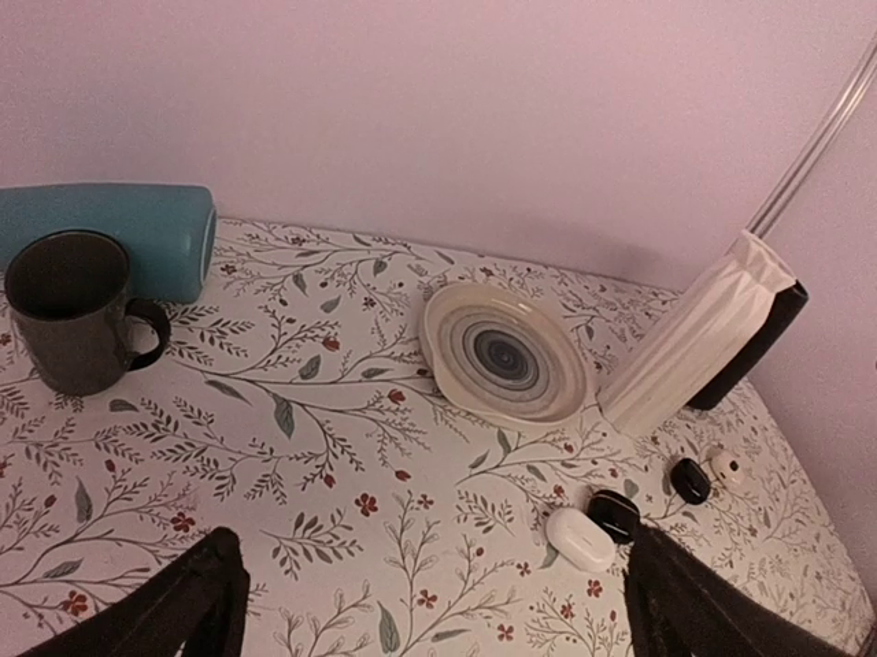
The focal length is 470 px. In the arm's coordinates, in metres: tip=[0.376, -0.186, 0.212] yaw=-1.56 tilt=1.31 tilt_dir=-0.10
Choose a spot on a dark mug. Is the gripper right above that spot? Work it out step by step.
Dark mug: at (71, 342)
Going straight down, the gripper lands at: (299, 653)
Gap right in the picture ≈ -0.185 m
Gap up in the picture ≈ 0.127 m
Picture right, in the arm's axes = (cos(yaw), sin(yaw)) = (cos(-1.56), sin(-1.56)) = (0.011, -1.000)
Picture up, in the arm's axes = (-sin(yaw), cos(yaw)) = (1.000, 0.011)
Move = gap right × picture right + gap up × picture up = -0.185 × (0.011, -1.000) + 0.127 × (1.000, 0.011) = (0.125, 0.186) m
New position = tip + move = (0.376, -0.186) + (0.125, 0.186) = (0.501, 0.000) m
Distance to move = √(0.125² + 0.186²) = 0.224 m
Lined up (within 0.02 m)? 0.224 ≥ 0.02, so no
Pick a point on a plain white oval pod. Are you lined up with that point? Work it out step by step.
Plain white oval pod: at (577, 537)
Going straight down, the gripper lands at: (299, 653)
Gap right in the picture ≈ 0.195 m
Gap up in the picture ≈ 0.099 m
Picture right, in the arm's axes = (cos(yaw), sin(yaw)) = (cos(-1.56), sin(-1.56)) = (0.011, -1.000)
Picture up, in the arm's axes = (-sin(yaw), cos(yaw)) = (1.000, 0.011)
Move = gap right × picture right + gap up × picture up = 0.195 × (0.011, -1.000) + 0.099 × (1.000, 0.011) = (0.101, -0.194) m
New position = tip + move = (0.376, -0.186) + (0.101, -0.194) = (0.477, -0.380) m
Distance to move = √(0.101² + (-0.194)²) = 0.219 m
Lined up (within 0.02 m)? 0.219 ≥ 0.02, so no
